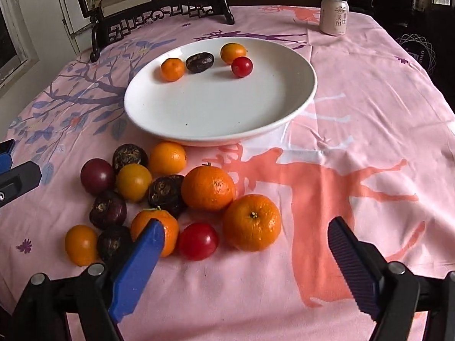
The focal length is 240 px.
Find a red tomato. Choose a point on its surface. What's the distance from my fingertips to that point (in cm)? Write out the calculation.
Where the fingertips would meet: at (249, 222), depth ≈ 12.9 cm
Red tomato: at (198, 240), depth ≈ 16.6 cm
Forward = object depth - fingertip depth = 16.6 - 12.9 = 3.7 cm
Right of the fingertips ≈ -3.8 cm
Down from the fingertips ≈ 2.5 cm
Total distance = √(forward² + right² + down²) = √(3.7² + (-3.8)² + 2.5²) = 5.9 cm
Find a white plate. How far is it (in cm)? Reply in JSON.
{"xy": [211, 107], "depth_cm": 29.2}
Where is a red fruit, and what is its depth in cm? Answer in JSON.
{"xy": [97, 172], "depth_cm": 20.0}
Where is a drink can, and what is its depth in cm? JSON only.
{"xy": [335, 8], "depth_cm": 41.3}
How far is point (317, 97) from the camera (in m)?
0.300
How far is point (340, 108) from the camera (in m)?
0.284
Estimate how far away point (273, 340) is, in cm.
12.8
